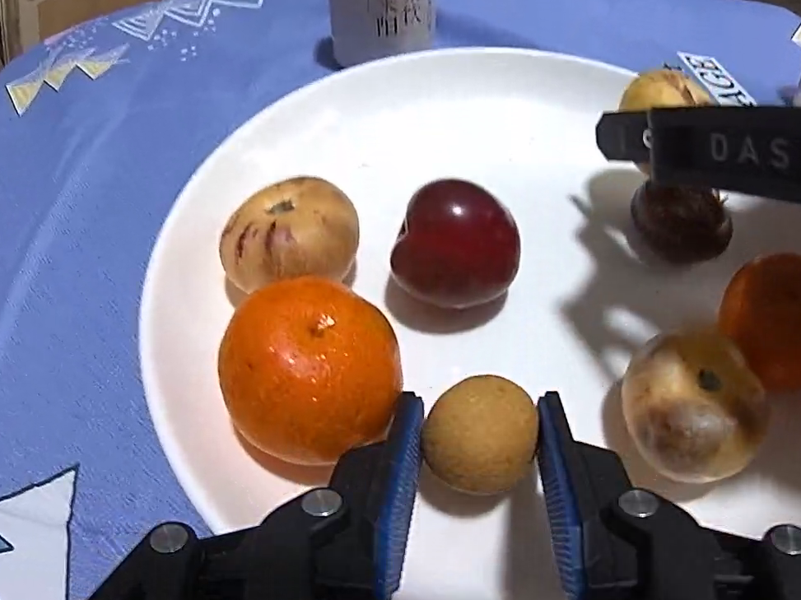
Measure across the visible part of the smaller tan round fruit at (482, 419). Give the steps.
Physical span ≈ 2.9 cm
Opposite edges: (468, 493), (491, 375)
Apparent span = √((491 - 468)² + (493 - 375)²) = 120 px
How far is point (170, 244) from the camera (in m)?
0.143
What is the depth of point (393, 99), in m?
0.223
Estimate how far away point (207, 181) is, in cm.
16.3
